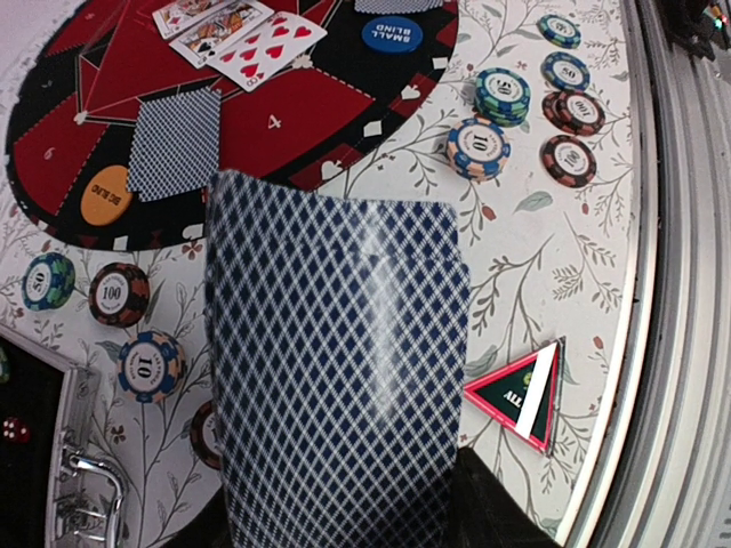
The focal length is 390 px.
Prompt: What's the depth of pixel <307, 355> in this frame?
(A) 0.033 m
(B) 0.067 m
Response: (B)

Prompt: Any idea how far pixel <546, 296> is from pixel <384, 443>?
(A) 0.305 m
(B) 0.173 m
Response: (B)

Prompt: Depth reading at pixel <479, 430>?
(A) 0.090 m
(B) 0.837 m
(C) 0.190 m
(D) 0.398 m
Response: (C)

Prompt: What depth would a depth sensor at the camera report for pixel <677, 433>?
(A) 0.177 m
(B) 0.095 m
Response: (A)

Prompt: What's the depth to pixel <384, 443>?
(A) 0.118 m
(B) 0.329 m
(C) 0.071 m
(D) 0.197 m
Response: (C)

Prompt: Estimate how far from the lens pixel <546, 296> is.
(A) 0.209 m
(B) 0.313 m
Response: (A)

